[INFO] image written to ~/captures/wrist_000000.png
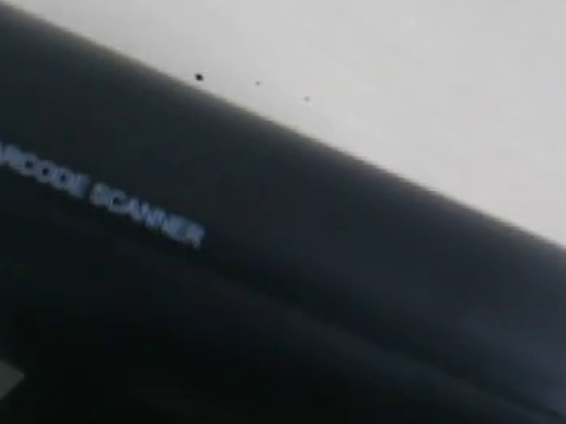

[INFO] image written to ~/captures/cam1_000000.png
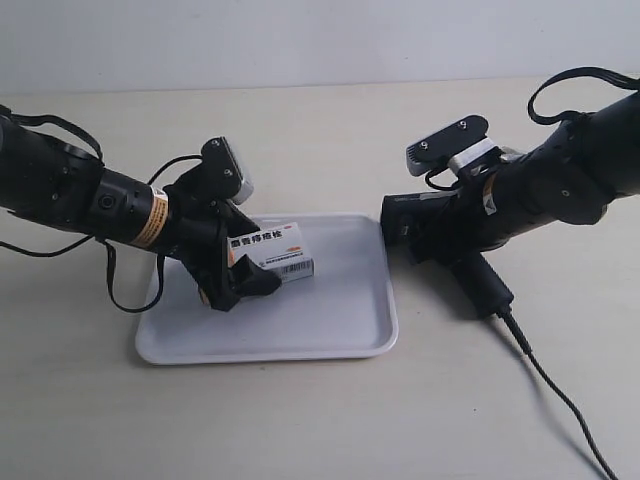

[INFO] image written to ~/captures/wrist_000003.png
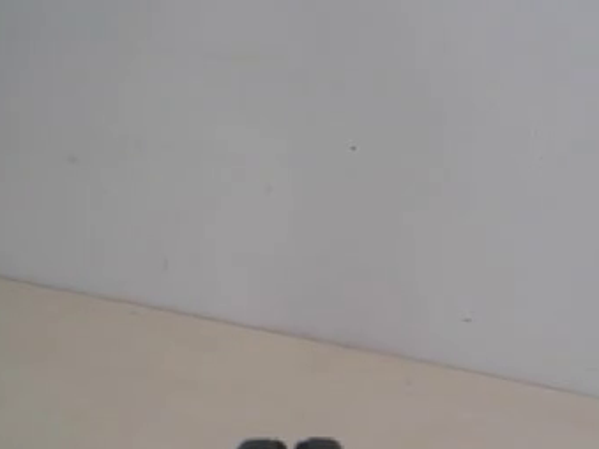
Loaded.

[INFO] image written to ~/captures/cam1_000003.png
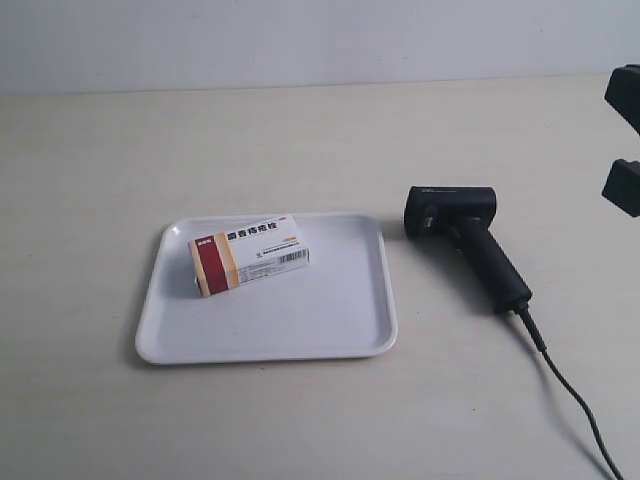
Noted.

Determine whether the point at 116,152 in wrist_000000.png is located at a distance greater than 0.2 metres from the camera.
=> No
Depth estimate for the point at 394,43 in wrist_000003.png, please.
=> 0.523 metres
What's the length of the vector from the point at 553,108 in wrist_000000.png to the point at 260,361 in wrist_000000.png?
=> 0.100 metres
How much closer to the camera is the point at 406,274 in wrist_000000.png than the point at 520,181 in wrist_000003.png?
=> 0.452 metres
